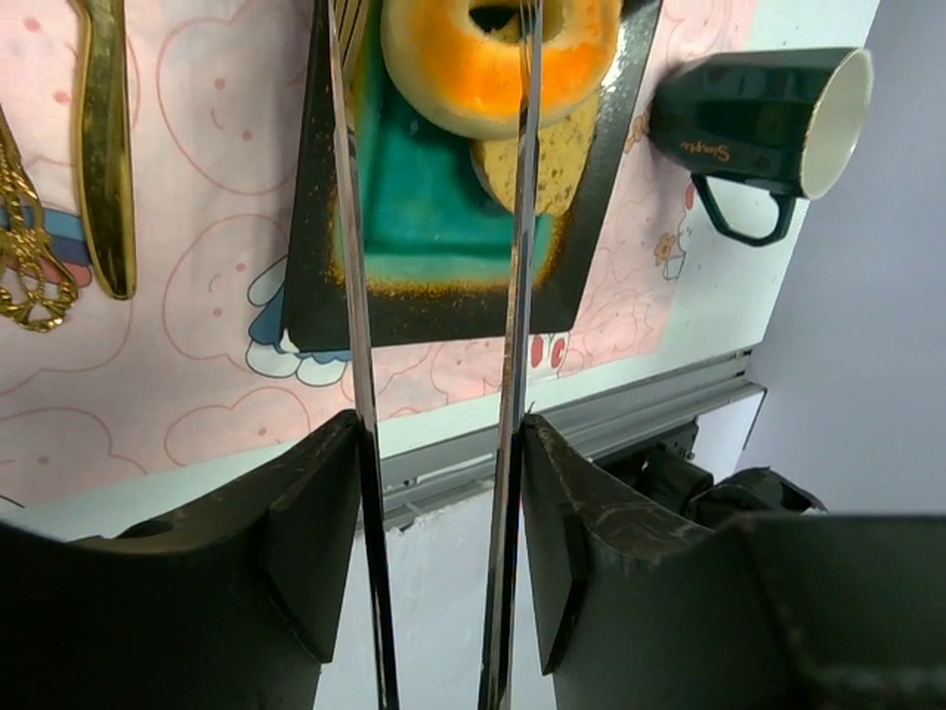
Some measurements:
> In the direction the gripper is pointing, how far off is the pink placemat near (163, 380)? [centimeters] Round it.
7 cm
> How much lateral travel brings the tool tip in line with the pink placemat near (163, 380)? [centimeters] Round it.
left 12 cm
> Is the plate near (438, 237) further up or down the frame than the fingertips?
up
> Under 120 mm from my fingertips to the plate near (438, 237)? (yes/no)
no
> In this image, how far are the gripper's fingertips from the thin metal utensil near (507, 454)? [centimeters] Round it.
2 cm
